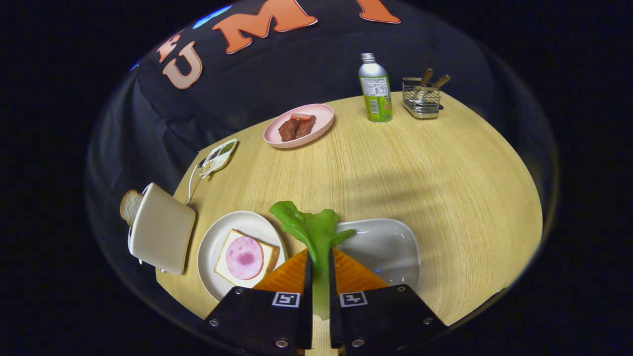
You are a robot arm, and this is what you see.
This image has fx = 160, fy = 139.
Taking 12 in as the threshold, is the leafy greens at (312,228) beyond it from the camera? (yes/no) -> No.
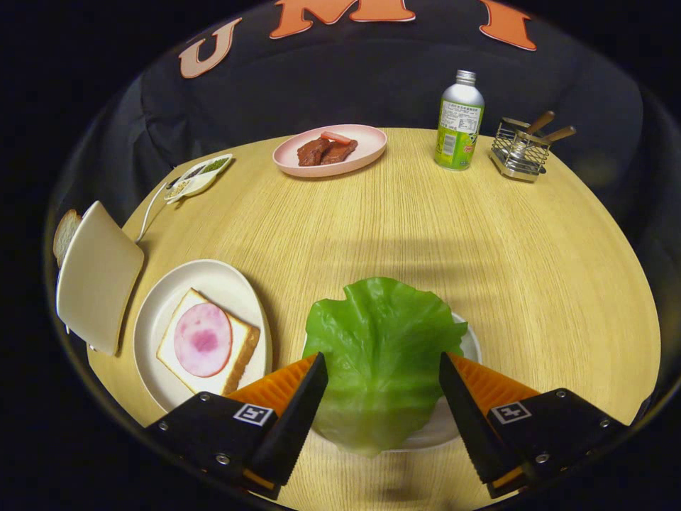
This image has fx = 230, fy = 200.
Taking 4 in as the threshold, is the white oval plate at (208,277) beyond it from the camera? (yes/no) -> Yes.
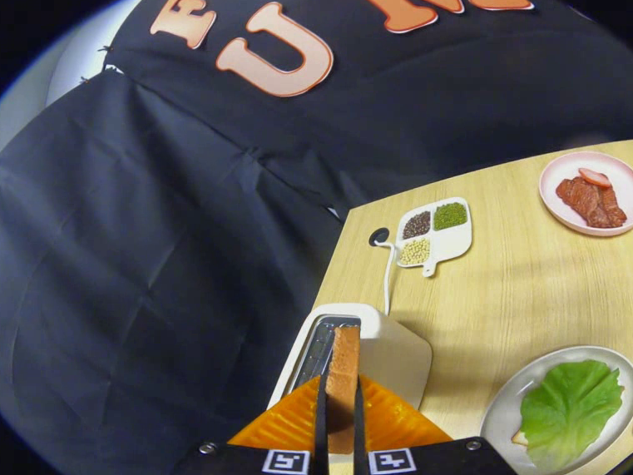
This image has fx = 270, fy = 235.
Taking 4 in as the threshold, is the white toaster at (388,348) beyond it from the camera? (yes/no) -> Yes.
